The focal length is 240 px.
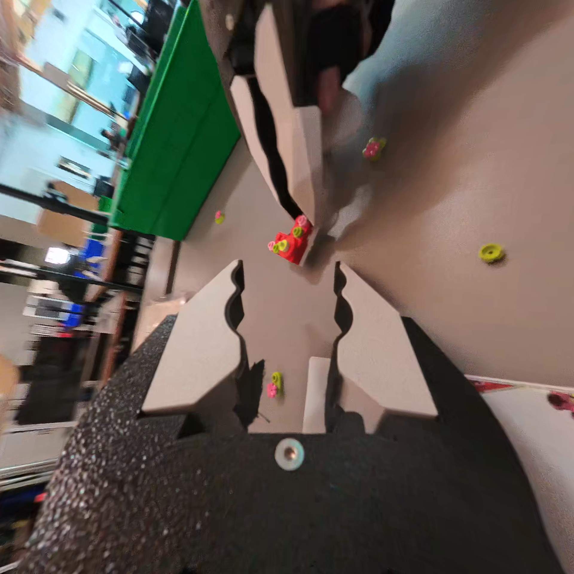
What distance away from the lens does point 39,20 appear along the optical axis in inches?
158.42

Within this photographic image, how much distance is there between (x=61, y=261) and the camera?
273.9 centimetres

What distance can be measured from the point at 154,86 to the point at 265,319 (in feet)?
1.542

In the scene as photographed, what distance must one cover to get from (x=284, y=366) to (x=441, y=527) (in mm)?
137

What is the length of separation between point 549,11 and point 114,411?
0.228 m

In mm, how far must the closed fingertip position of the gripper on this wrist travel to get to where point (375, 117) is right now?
119

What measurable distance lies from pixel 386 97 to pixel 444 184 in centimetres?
8.9

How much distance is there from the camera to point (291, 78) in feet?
0.361

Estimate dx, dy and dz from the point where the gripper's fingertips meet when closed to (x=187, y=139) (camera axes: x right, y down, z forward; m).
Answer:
(-0.127, -0.174, 0.157)

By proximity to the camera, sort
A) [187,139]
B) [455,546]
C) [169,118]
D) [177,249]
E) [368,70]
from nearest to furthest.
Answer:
[455,546], [368,70], [169,118], [187,139], [177,249]

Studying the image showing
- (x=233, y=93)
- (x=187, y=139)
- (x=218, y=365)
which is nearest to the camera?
(x=218, y=365)

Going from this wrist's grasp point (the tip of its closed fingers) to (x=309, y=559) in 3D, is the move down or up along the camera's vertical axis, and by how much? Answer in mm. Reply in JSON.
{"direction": "down", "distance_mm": 58}

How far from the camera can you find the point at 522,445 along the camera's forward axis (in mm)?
82

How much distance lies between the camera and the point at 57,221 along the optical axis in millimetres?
1391

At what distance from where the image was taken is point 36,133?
193.30 inches

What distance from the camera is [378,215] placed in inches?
5.77

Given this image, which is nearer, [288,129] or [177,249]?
[288,129]

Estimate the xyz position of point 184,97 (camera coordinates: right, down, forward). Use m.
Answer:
(-0.118, -0.218, 0.278)

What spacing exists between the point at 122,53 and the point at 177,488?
6826 millimetres

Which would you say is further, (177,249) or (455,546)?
(177,249)

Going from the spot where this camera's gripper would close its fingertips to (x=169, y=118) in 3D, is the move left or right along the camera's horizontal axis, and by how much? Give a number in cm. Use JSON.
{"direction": "left", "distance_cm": 13.9}

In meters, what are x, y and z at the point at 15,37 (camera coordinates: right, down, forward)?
(-4.459, -4.086, 3.949)

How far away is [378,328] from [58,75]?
5.941 m

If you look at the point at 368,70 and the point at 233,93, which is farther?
the point at 368,70

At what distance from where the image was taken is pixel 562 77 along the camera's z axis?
99mm

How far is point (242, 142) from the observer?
0.326 meters

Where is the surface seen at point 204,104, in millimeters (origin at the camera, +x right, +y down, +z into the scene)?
(-100, -219, 290)
